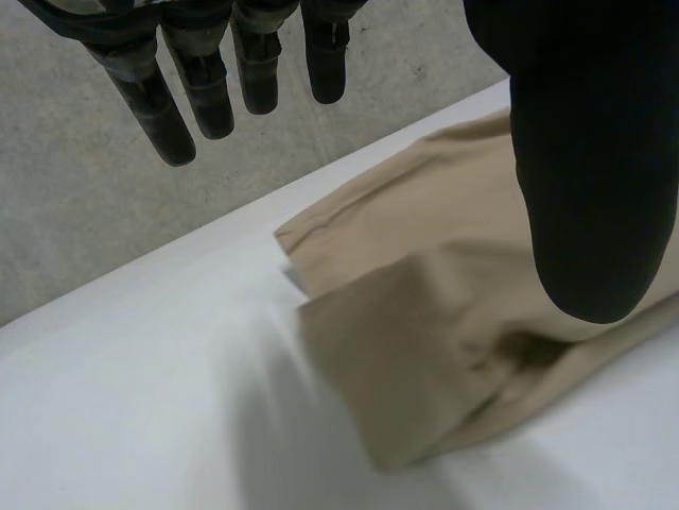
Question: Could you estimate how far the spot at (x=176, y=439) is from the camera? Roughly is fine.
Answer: Somewhere near 305 millimeters.

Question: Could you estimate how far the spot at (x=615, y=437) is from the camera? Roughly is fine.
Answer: Somewhere near 229 millimeters.

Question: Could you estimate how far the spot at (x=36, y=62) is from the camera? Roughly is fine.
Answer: Somewhere near 520 millimeters.

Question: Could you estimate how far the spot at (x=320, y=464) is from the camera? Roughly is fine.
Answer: Somewhere near 255 millimeters.

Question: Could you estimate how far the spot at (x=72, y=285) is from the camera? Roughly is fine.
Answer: Somewhere near 607 millimeters.

